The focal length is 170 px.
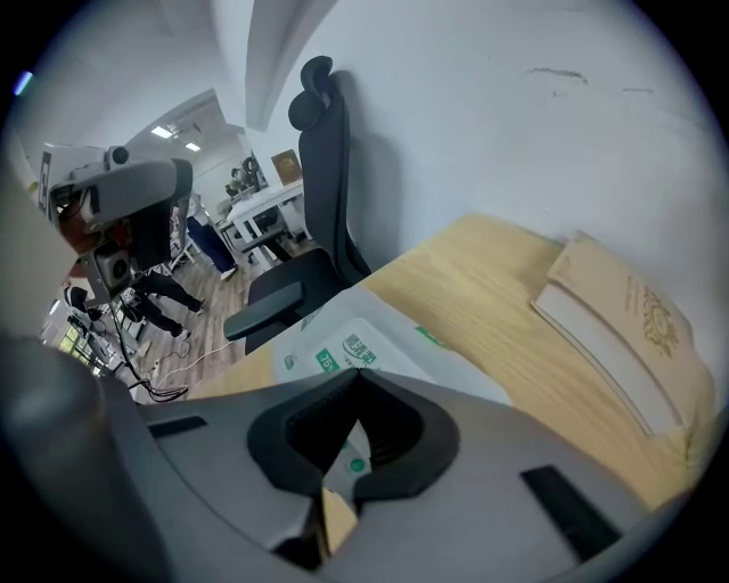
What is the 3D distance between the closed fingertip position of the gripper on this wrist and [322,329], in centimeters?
5.4

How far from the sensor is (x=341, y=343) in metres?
0.132

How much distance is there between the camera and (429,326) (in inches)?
6.70

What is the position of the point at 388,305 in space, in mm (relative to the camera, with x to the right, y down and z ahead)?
(22, 16, 153)

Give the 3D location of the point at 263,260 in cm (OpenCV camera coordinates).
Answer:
(-74.8, -20.2, 116.5)

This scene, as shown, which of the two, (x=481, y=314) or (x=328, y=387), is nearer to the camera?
(x=328, y=387)

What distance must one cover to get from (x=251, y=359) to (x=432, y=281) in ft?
0.837

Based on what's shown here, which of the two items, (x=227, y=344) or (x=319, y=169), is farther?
(x=227, y=344)

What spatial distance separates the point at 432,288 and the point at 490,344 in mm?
91

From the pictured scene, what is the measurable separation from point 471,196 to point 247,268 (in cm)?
250.1

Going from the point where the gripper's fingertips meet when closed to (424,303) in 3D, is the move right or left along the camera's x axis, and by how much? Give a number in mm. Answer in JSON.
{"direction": "right", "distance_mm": 76}

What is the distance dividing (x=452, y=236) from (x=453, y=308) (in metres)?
0.147

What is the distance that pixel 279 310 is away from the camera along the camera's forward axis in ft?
1.274

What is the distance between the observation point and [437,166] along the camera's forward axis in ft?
1.019

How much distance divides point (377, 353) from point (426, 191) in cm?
41.0

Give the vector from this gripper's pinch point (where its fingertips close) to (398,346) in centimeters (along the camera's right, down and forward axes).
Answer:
(3.1, -1.0, 1.2)

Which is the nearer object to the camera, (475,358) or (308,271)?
(475,358)

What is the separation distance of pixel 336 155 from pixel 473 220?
32.6 cm

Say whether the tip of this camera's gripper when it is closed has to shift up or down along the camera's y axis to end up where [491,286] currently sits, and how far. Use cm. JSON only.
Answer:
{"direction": "up", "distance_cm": 5.4}

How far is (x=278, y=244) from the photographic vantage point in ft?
2.824

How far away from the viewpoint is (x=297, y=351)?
0.140 metres

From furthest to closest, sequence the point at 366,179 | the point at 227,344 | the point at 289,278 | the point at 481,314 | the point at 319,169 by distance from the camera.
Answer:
the point at 227,344, the point at 289,278, the point at 366,179, the point at 319,169, the point at 481,314

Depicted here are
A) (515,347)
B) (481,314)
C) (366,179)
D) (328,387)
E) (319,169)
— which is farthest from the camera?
(366,179)

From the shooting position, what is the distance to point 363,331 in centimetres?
13.4

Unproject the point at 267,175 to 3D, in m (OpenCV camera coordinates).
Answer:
(-1.118, -1.283, 1.620)

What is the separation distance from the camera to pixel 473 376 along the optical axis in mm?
93

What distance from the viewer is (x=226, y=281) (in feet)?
6.515
